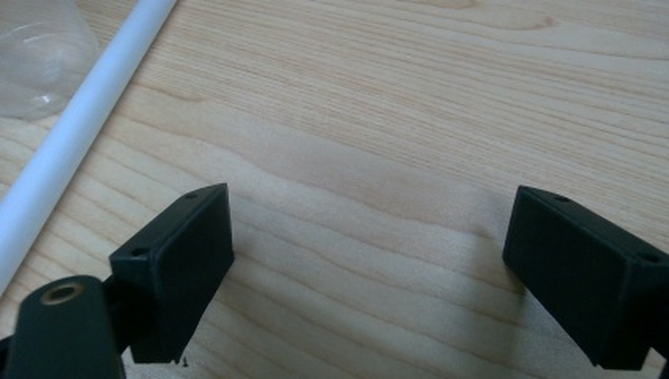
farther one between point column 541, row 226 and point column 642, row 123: Point column 642, row 123
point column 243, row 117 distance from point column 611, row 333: 11.7 cm
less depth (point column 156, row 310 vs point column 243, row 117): Point column 156, row 310
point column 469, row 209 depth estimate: 10.8 cm
